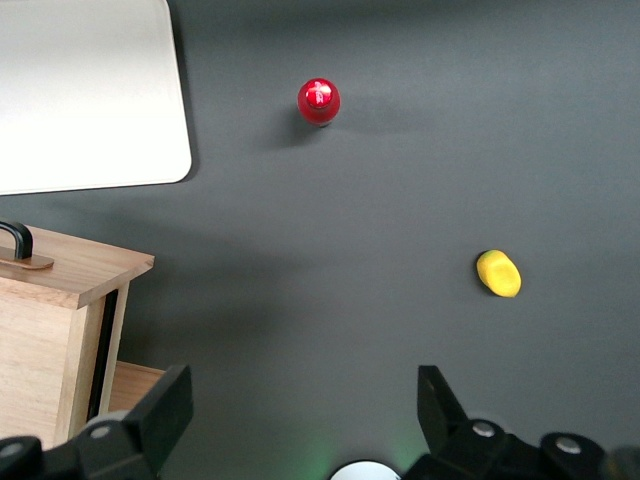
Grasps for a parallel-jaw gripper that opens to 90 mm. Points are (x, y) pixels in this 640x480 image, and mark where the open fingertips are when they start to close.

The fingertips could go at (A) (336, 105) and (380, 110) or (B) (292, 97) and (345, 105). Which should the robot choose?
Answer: B

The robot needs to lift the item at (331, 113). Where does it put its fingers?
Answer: [[296, 99], [341, 103]]

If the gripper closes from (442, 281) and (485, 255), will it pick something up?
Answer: No

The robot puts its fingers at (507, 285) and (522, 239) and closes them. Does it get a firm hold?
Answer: No

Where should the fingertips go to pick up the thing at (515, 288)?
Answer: [[476, 284], [513, 260]]

